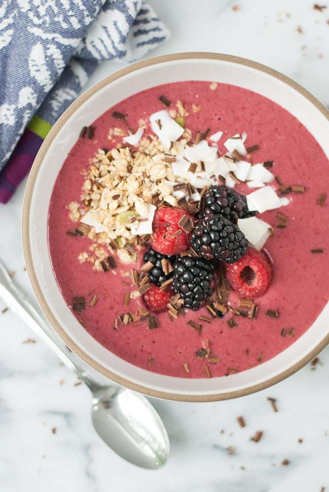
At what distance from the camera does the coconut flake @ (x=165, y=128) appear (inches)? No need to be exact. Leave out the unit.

10

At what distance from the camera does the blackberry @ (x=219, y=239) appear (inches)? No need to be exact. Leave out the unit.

9

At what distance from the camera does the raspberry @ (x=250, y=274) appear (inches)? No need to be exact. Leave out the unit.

10

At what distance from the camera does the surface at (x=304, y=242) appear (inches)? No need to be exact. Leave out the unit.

10

